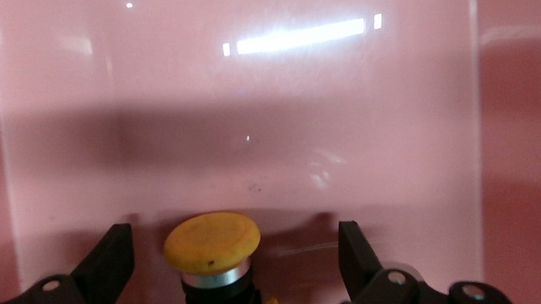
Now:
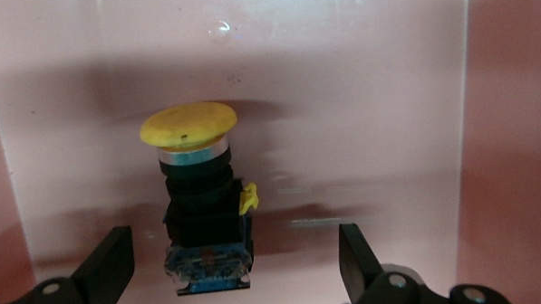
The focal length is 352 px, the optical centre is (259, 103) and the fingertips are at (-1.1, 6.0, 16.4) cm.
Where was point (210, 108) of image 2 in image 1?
[233, 222]
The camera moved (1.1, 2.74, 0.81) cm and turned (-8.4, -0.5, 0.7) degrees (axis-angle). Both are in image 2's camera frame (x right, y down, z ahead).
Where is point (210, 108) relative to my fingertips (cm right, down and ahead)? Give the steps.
Same point in image 1: (233, 222)
Lens distortion: small
Without the rotation = (233, 222) rotated by (8.4, 0.5, -0.7) degrees = (238, 167)
Disparity in y = 167 - 108 = 59 px
Pixels from centre = 167 - 103 = 64 px
Depth = (focal length * move down - pixels from centre * move ahead) / disparity = (352 * 2.74 - 64 * 0.81) / 59 = (964.48 - 51.84) / 59 = 912.64 / 59 = 15.5 cm
Right of the camera = (x - centre x) * depth / focal length = (210 - 259) * 15.5 / 352 = -2.2 cm
Down from the camera = (y - centre y) * depth / focal length = (108 - 103) * 15.5 / 352 = 0.2 cm
From the fingertips = (right, down, depth) - fingertips = (-2.2, 0.2, 15.5) - (-1.1, 6.0, 16.4) = (-1.1, -5.8, -0.9) cm
Is that point where the fingertips would close? no
